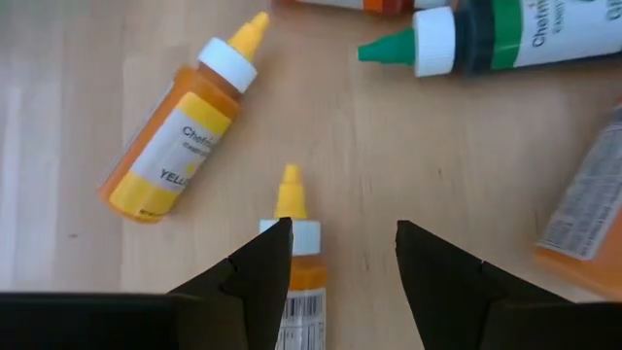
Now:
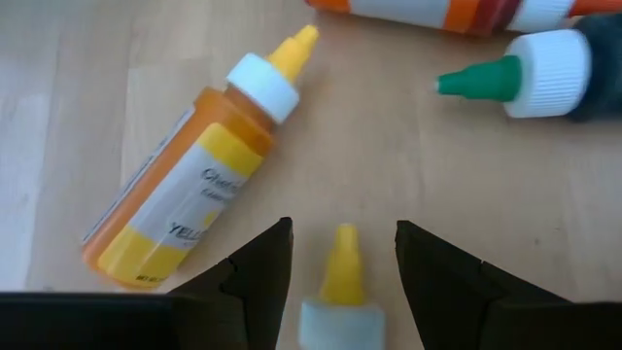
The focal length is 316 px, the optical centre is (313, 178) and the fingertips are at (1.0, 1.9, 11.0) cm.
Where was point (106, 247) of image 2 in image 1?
[115, 188]
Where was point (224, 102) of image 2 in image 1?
[196, 76]
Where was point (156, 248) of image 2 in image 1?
[152, 190]
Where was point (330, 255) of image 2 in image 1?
[281, 186]
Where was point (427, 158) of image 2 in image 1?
[358, 114]
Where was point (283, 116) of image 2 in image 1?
[244, 86]
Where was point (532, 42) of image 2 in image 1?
[418, 17]
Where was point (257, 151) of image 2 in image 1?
[225, 114]
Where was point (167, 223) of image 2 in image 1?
[159, 169]
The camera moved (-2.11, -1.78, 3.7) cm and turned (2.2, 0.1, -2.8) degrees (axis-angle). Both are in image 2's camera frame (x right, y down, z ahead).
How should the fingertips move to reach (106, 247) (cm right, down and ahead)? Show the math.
Match in image 1: (115, 188)
Lens distortion: small
Without the rotation = (115, 188) rotated by (-2.2, -0.1, 2.8) degrees = (113, 190)
Parallax in y = 190 - 247 = -57 px
Pixels from centre = 190 - 178 = 12 px
Depth = (focal length × move down - pixels from centre × move ahead) / parallax = (316 × (-1.78) - 12 × 3.7) / (-57) = (-562.48 - 44.4) / (-57) = -606.88 / (-57) = 10.6 cm
Right of the camera ≈ -7.1 cm
Down from the camera ≈ 2.4 cm
From the fingertips = (right, down, depth) - fingertips = (-7.1, 2.4, 10.6) - (1.0, 1.9, 11.0) = (-8.1, 0.5, -0.4) cm
Would closing now pinch that exact spot? no
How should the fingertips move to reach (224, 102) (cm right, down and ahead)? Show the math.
Match in image 1: (196, 76)
Lens distortion: small
Without the rotation = (196, 76) rotated by (-2.2, -0.1, 2.8) degrees = (202, 84)
Parallax in x = 202 - 224 = -22 px
Pixels from centre = 202 - 313 = -111 px
Depth = (focal length × move right - pixels from centre × move ahead) / parallax = (316 × (-2.11) - (-111) × 3.7) / (-22) = (-666.76 - (-410.7)) / (-22) = -256.06 / (-22) = 11.6 cm
Right of the camera = (x - centre x) × depth / focal length = (224 - 313) × 11.6 / 316 = -3.3 cm
Down from the camera = (y - centre y) × depth / focal length = (102 - 178) × 11.6 / 316 = -2.8 cm
From the fingertips = (right, down, depth) - fingertips = (-3.3, -2.8, 11.6) - (1.0, 1.9, 11.0) = (-4.3, -4.7, 0.6) cm
Would closing now pinch that exact spot? no
